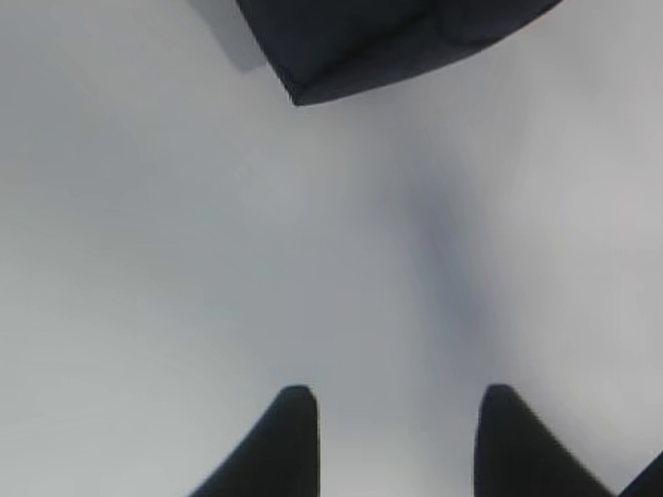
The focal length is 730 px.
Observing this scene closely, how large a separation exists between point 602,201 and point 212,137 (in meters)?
0.170

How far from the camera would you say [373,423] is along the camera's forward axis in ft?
1.033

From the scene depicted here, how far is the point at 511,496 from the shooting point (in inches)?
3.68

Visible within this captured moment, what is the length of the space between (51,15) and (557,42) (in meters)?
0.201

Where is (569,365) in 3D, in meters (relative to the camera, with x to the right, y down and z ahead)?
(0.107, 0.053, 0.324)

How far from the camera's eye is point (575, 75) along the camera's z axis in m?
0.309

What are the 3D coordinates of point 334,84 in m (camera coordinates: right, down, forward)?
(0.001, -0.052, 0.231)

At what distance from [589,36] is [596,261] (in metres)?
0.098

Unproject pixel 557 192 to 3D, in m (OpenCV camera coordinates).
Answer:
(0.099, -0.024, 0.314)

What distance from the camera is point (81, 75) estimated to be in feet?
0.932

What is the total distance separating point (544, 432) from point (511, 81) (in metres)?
0.234

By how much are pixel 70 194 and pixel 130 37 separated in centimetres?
6.3

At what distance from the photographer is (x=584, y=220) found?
12.49 inches

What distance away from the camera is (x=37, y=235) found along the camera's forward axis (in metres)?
0.289

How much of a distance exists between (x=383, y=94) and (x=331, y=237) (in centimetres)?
6.2

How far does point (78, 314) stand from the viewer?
29.4 cm

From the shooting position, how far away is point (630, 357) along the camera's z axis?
328 millimetres

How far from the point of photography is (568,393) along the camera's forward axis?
0.326 metres
